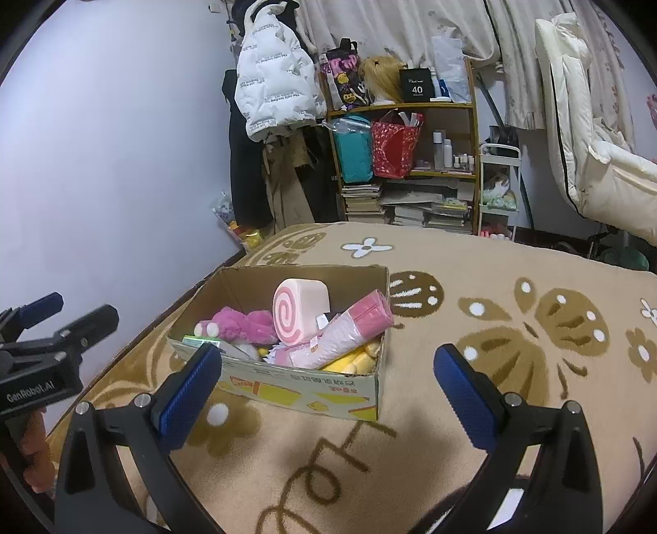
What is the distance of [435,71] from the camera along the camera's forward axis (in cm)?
78.2

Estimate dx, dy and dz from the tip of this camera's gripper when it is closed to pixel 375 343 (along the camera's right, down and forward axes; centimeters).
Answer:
(4.2, 2.9, 9.7)

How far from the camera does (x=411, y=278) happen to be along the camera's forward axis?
43.8cm

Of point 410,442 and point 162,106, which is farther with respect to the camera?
point 162,106

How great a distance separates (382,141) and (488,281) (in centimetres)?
82.7

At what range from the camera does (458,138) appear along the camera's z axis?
1.046 m

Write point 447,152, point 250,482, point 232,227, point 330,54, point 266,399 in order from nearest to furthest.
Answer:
point 250,482, point 266,399, point 330,54, point 447,152, point 232,227

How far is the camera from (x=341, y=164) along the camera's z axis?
3.787 feet

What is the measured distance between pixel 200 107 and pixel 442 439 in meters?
1.588

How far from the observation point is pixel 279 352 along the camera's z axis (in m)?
0.272

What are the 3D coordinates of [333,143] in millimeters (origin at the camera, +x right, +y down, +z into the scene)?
(27, -622, 1117)

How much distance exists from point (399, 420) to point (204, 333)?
0.257 meters

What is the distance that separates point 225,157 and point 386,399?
4.689 ft

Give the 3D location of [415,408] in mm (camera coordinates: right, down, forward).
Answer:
(101, 157, 250)

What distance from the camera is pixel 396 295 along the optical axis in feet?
1.343

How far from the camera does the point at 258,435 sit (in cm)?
25.0

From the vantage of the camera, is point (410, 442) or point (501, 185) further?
point (501, 185)

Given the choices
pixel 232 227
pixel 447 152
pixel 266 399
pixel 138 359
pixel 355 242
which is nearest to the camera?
pixel 266 399

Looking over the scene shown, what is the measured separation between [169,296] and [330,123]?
118.6cm

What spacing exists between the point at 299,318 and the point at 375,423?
0.490ft

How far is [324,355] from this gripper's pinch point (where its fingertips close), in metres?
0.104

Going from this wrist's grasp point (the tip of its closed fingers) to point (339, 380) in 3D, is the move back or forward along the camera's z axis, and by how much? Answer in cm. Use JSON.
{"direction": "forward", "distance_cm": 6.7}

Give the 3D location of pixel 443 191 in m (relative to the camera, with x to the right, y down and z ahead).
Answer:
(0.572, -0.401, 1.122)

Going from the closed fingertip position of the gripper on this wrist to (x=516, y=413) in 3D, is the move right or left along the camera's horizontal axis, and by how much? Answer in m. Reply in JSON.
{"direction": "right", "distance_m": 0.057}

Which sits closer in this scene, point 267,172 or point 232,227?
point 267,172

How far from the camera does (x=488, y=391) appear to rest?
6.6 cm

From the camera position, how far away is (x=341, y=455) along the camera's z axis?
221 millimetres
